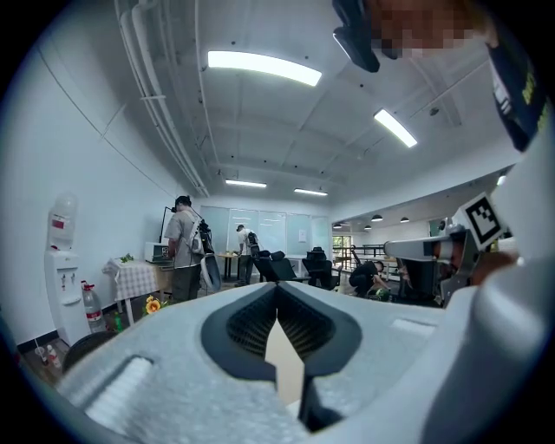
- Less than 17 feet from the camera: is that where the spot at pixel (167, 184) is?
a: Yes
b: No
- a
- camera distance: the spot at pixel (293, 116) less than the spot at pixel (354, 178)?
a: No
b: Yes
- b
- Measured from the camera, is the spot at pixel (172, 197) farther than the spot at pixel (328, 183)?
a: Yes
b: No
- b
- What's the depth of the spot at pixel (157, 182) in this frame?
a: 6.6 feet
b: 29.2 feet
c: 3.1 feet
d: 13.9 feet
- a
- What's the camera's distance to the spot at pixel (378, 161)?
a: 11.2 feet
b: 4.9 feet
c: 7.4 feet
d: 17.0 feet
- a
